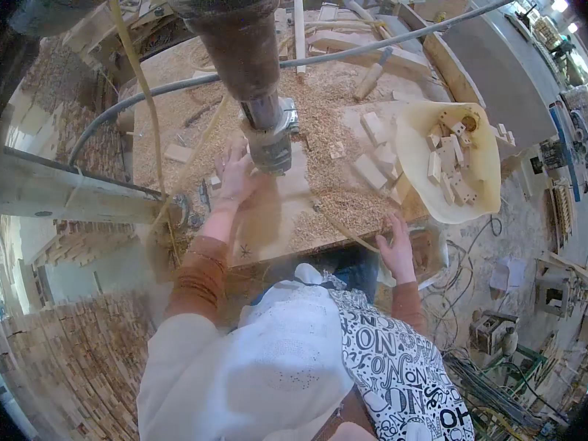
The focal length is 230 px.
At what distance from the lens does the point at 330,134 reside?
0.551m

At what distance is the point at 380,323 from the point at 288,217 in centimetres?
35.3

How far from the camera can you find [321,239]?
1.803 feet

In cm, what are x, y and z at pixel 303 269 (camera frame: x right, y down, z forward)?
(2.2, 11.8, 53.6)

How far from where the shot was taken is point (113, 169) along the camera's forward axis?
1239 millimetres

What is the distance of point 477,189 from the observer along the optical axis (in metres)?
0.566

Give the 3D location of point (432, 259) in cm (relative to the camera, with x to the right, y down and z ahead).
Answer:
(70.5, 20.2, 98.3)

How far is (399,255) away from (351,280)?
31.0 centimetres

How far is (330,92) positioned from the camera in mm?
591

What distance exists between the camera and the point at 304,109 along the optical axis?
0.549 meters

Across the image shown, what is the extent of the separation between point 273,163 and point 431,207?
0.413 m

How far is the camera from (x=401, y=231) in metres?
0.479

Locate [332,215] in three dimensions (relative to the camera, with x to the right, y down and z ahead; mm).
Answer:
(92, -12, 545)

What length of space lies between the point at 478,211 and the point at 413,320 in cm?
117.3

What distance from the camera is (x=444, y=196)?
0.558m

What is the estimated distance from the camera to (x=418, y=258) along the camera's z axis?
3.511ft

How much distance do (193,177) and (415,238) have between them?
1021mm

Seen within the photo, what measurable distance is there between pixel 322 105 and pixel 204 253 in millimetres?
478
